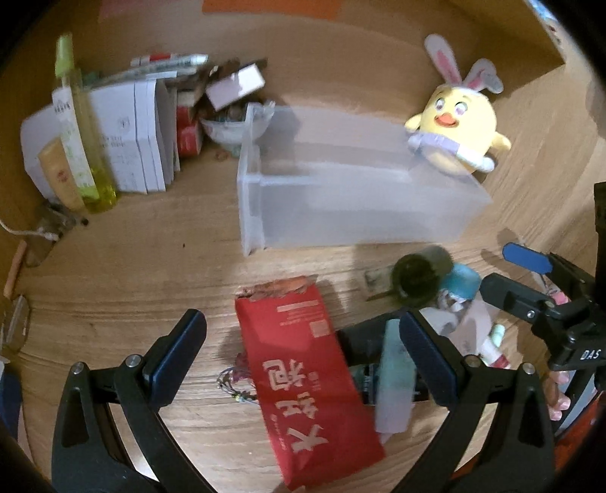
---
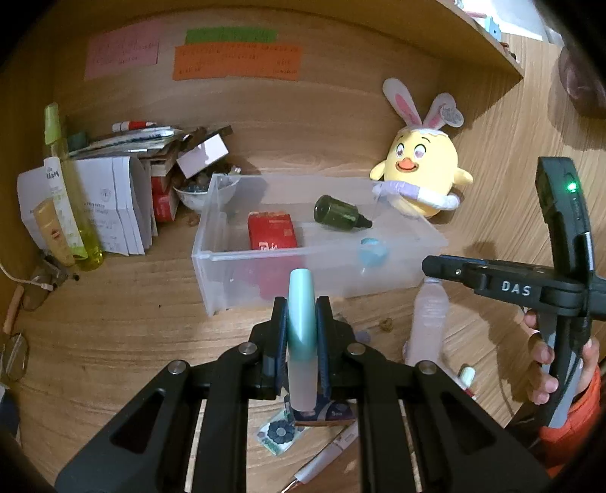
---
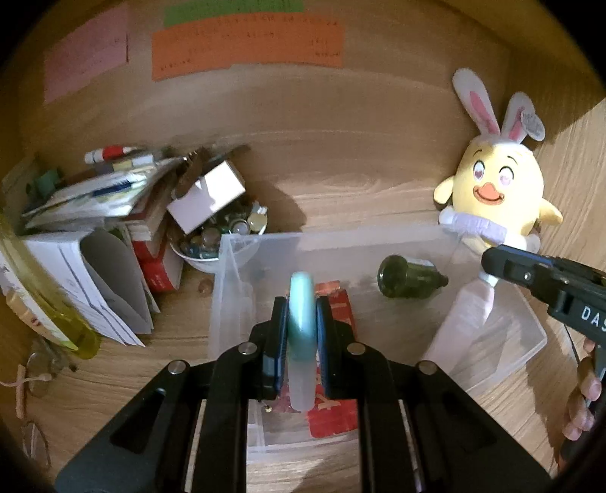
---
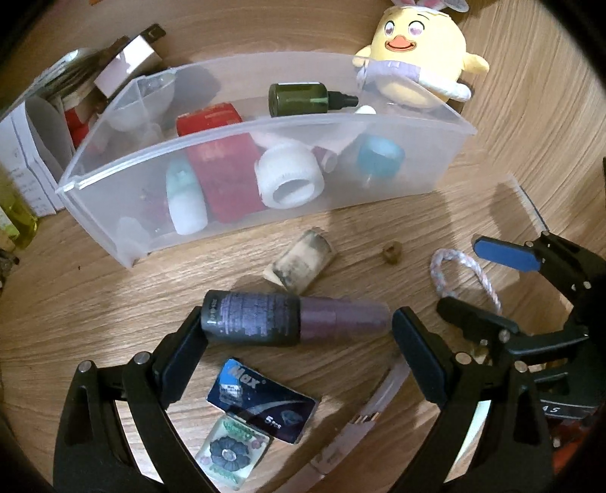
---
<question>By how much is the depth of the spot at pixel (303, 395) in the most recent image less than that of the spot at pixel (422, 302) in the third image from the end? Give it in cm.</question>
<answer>8.7</answer>
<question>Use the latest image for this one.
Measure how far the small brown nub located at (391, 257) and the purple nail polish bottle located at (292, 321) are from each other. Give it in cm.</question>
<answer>8.1</answer>
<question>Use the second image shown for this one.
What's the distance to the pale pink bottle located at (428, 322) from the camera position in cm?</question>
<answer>16.3</answer>
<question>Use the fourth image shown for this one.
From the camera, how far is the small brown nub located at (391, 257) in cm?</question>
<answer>14.2</answer>
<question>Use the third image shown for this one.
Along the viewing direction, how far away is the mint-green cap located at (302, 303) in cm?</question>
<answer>10.4</answer>
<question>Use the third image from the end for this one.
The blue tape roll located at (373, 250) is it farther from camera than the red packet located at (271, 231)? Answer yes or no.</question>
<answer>No.</answer>
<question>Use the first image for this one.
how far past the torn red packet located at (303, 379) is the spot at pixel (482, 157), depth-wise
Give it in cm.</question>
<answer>16.4</answer>
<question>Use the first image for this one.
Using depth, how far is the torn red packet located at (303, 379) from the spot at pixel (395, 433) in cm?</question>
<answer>8.4</answer>
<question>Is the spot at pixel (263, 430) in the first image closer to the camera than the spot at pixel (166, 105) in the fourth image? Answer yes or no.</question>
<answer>Yes.</answer>
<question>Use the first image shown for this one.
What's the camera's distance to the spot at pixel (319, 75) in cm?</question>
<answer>30.7</answer>
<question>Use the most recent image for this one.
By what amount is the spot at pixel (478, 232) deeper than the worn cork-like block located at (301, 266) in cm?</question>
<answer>4.0</answer>
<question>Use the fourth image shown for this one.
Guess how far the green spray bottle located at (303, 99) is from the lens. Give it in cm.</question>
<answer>18.8</answer>
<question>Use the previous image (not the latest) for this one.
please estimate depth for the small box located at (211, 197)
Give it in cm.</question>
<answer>19.6</answer>
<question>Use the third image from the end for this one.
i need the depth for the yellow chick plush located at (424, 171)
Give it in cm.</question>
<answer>34.4</answer>
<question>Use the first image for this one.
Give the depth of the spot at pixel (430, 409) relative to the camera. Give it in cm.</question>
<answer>12.2</answer>
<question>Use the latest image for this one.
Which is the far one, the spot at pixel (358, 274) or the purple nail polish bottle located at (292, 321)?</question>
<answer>spot at pixel (358, 274)</answer>
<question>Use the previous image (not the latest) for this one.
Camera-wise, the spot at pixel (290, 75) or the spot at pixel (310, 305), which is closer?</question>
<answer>spot at pixel (310, 305)</answer>
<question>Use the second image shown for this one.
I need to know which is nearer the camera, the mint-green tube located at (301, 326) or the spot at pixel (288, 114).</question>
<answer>mint-green tube located at (301, 326)</answer>
